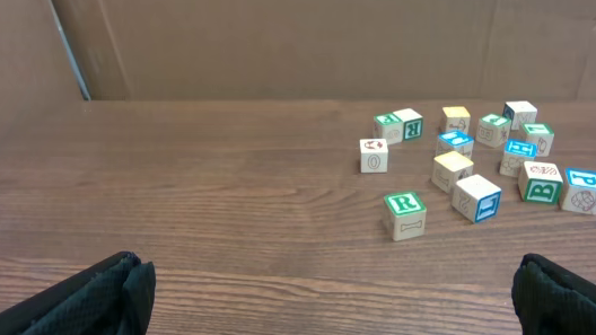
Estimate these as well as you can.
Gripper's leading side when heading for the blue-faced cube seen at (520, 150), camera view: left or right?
Right.
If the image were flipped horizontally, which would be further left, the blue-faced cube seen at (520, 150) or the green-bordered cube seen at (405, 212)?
The blue-faced cube.
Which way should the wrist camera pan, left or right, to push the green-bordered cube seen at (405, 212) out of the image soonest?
Left.
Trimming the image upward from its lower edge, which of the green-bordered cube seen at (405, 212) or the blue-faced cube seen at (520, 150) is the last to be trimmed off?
The blue-faced cube.
